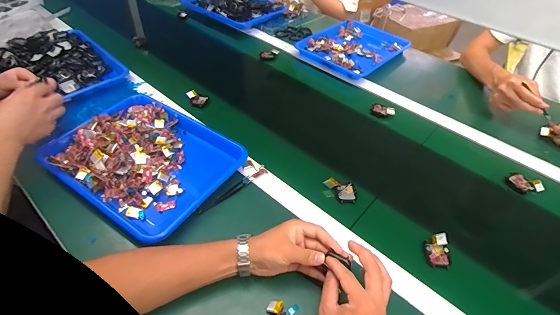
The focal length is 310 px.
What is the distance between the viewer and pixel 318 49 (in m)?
0.944

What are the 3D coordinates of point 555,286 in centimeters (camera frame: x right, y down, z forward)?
(64.9, 30.4, 74.1)

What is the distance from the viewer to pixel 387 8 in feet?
7.361

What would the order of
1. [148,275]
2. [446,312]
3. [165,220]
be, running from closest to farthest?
[148,275] → [446,312] → [165,220]

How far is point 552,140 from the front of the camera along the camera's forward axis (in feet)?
2.330

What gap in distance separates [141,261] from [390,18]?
232.2cm

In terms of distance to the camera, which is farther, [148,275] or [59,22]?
[59,22]

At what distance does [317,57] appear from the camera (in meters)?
0.888

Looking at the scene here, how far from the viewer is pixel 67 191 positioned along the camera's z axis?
54.9 cm

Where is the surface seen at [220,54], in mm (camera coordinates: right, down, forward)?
(-301, -522, 1593)

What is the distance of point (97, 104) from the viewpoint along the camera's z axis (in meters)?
0.718

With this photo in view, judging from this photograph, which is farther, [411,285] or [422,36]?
[422,36]

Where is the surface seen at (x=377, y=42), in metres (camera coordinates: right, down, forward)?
(0.313, -0.368, 1.008)

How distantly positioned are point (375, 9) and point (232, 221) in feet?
7.514

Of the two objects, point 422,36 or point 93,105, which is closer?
point 93,105

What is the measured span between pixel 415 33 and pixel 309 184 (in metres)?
1.867

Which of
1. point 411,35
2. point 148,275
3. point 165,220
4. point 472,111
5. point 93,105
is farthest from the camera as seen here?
point 411,35

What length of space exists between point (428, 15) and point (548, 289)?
2.082 metres

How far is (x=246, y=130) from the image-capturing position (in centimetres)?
74.6

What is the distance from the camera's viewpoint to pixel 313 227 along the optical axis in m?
0.446

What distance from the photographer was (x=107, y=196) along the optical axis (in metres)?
0.516

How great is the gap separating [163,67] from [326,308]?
159.3 centimetres

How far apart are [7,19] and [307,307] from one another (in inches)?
39.87
